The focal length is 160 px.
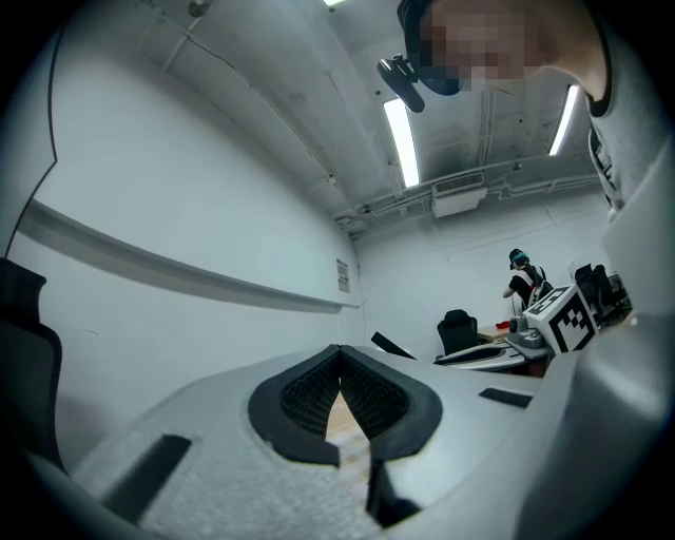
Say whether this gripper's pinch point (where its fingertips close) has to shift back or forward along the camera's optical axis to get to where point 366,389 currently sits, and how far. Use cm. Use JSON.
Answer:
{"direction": "back", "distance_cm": 3.4}

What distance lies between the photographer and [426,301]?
8.348ft

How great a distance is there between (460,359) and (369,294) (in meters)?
2.95

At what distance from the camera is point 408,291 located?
2733mm

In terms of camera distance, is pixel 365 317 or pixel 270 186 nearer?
pixel 270 186

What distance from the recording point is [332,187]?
7.501 ft

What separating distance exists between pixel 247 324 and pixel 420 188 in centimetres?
314.3

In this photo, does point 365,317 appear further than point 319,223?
Yes

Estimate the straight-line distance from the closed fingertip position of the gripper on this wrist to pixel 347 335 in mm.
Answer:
2657

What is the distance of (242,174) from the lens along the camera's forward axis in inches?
49.16

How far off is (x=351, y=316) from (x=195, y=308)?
7.603 ft

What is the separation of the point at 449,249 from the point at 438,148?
5.677ft

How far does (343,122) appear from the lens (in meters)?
1.54

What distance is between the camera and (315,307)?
6.722ft

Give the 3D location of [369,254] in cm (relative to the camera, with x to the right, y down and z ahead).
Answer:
(65.5, -27.8, 327.8)

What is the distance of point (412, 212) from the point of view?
3006 mm

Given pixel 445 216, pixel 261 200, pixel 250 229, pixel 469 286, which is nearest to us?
pixel 250 229

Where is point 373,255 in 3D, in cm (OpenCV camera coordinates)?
(73.3, -25.3, 322.6)

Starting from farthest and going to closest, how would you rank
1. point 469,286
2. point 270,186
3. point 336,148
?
point 469,286, point 336,148, point 270,186

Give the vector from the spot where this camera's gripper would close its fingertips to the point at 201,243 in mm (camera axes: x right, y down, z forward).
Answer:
(-920, -220, 760)

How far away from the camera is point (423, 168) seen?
2.24 meters

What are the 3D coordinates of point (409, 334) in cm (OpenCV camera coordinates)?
(124.5, 116.9, 252.3)

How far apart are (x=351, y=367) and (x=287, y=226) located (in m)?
1.80

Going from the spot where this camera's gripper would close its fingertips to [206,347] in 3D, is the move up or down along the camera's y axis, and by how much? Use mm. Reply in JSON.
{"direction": "down", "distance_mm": 493}

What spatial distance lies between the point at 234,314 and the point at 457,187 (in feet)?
10.75

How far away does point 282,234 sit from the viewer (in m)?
1.61

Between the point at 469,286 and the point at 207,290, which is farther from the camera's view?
the point at 469,286
